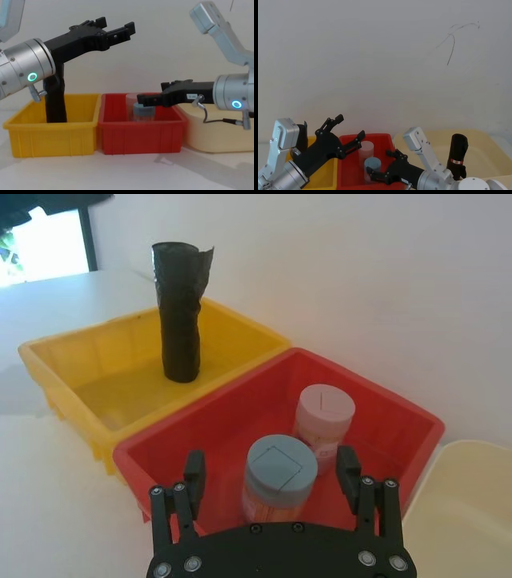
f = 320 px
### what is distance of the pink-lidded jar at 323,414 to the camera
26.7 centimetres

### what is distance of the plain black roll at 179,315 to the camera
34.4 centimetres

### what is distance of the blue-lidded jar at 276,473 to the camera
21.0 centimetres

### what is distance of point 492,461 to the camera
27.5 centimetres

